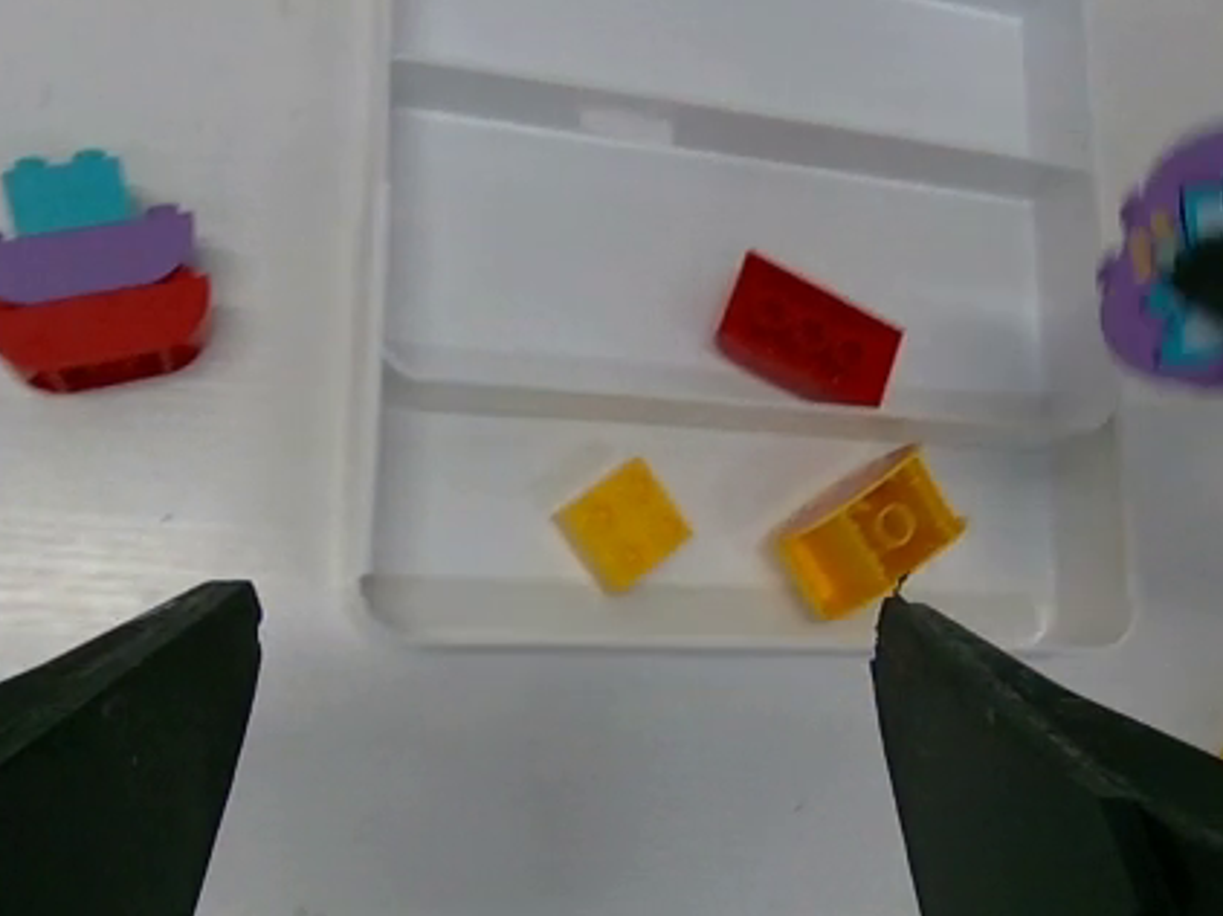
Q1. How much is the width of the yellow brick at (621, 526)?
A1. 3.4 centimeters

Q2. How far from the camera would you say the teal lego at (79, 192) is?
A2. 31.5 centimeters

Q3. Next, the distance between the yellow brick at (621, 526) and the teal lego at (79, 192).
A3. 18.5 centimeters

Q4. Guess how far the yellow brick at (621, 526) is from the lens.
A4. 36.3 centimeters

